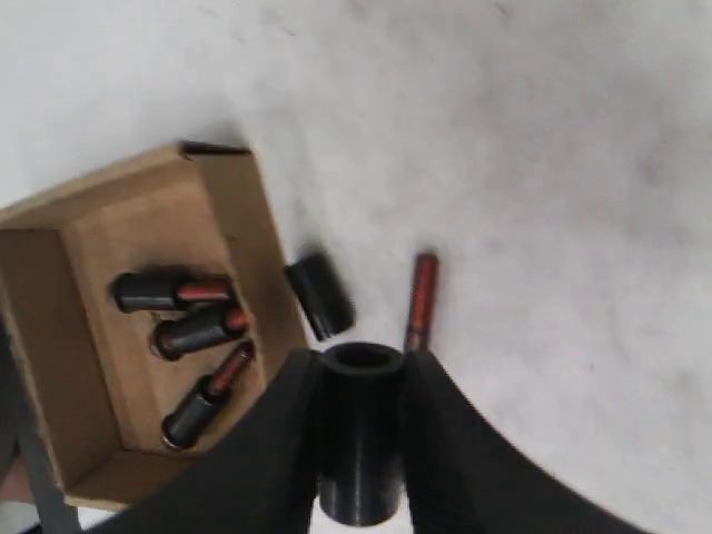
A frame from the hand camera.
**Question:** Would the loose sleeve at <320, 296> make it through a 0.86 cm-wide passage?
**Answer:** nope

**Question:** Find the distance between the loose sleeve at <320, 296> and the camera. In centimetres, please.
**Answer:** It's 22.4 cm away.

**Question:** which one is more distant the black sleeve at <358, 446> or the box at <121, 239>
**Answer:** It would be the box.

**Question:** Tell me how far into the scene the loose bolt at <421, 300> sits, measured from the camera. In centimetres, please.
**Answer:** About 20.9 cm.

